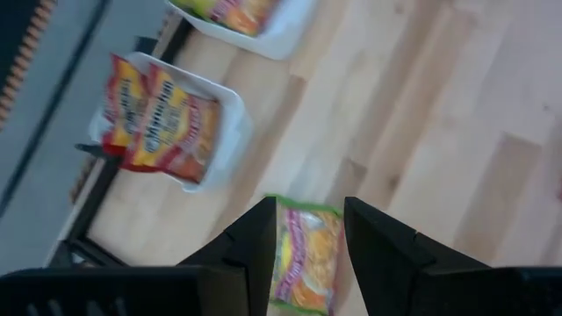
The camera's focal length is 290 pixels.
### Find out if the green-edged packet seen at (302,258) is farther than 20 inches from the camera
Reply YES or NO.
NO

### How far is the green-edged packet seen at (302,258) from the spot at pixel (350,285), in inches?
3.0 inches

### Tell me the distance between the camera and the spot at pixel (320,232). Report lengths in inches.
14.2 inches

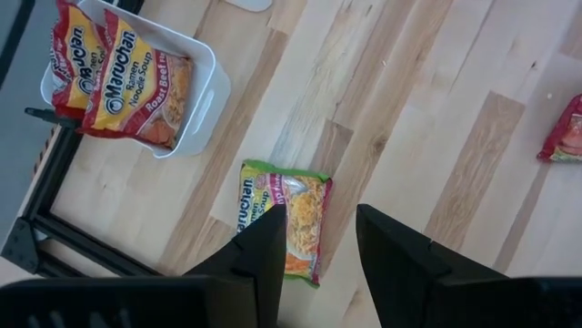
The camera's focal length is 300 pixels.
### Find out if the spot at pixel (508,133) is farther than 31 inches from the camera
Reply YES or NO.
NO

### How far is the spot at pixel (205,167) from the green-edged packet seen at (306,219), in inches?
6.4 inches

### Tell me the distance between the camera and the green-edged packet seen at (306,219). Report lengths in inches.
14.1 inches

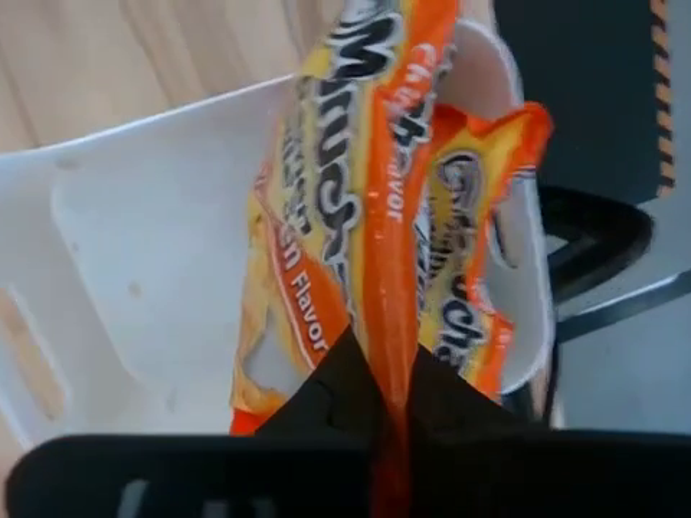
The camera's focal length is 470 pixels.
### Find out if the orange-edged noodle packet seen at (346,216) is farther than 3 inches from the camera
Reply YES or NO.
YES

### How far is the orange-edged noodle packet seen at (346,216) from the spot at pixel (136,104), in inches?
6.3 inches

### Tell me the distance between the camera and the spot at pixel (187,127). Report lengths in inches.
8.3 inches

